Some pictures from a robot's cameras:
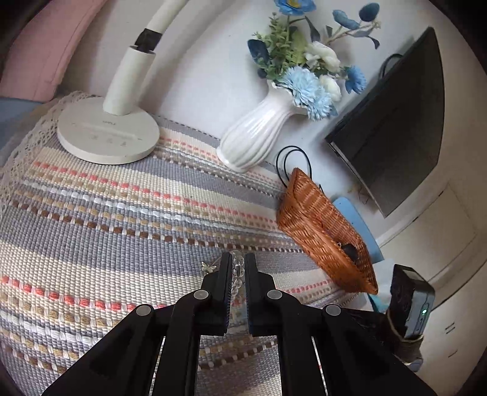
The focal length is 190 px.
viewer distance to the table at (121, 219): 153 mm
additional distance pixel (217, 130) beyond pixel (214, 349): 251 mm
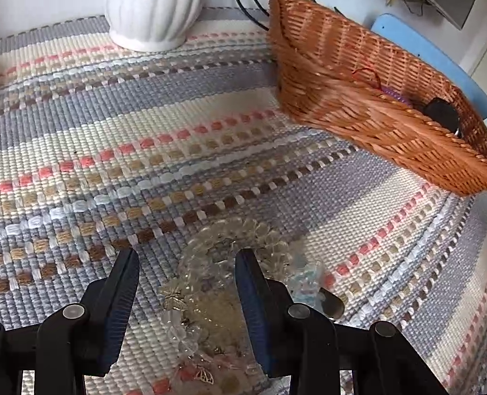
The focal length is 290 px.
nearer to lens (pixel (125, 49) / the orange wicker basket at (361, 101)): The orange wicker basket at (361, 101)
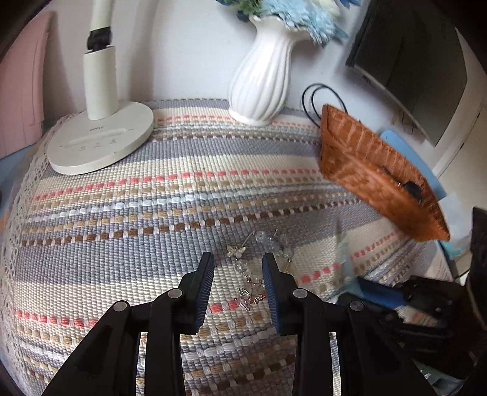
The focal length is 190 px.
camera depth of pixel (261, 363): 96 mm
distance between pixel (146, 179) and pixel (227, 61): 254 mm
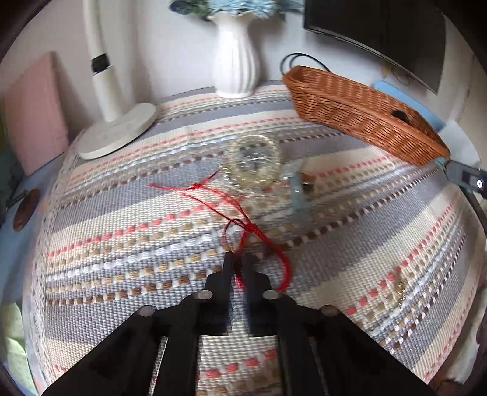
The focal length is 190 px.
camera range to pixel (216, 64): 254 mm
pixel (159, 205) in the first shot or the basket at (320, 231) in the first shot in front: Pixel (159, 205) in the first shot
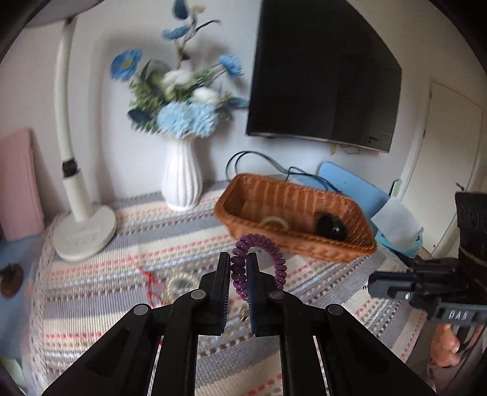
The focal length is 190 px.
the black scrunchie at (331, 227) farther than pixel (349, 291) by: 61 mm
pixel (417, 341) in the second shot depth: 153 mm
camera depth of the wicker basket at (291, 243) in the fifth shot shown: 294 mm
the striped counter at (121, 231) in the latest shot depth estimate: 317 mm
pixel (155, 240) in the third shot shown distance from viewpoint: 133 mm
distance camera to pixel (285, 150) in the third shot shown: 255 mm
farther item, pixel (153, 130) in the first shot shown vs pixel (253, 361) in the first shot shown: Pixel (153, 130) in the first shot shown
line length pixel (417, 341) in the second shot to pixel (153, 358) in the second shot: 163 mm
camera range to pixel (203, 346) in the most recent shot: 177 mm
